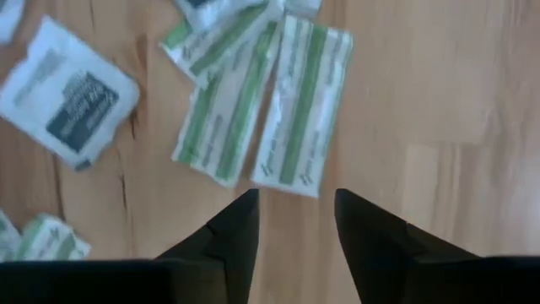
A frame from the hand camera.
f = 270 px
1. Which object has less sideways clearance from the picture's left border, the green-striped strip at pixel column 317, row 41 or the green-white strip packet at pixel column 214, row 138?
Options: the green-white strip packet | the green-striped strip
the green-white strip packet
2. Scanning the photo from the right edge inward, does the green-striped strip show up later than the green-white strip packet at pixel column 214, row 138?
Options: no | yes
no
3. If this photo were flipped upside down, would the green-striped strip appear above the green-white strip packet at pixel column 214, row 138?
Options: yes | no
no
